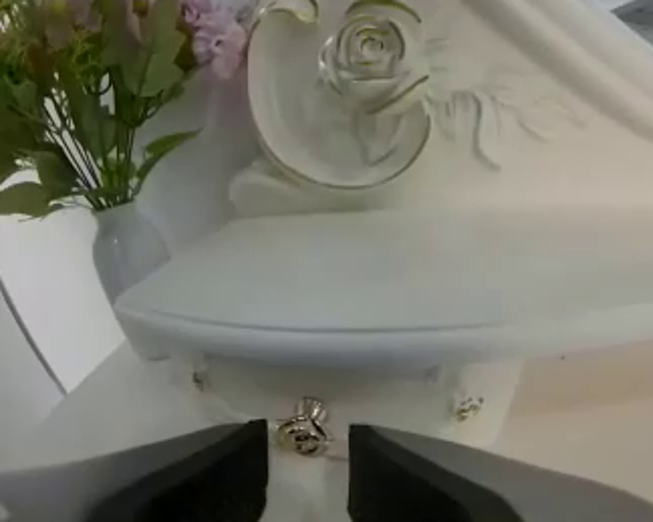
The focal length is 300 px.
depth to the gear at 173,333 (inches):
no gear in this image
raised shelf visible:
YES
distance camera to the spot at pixel 325,57 (inches):
6.2
the spot at pixel 383,99 depth value (inches):
6.2
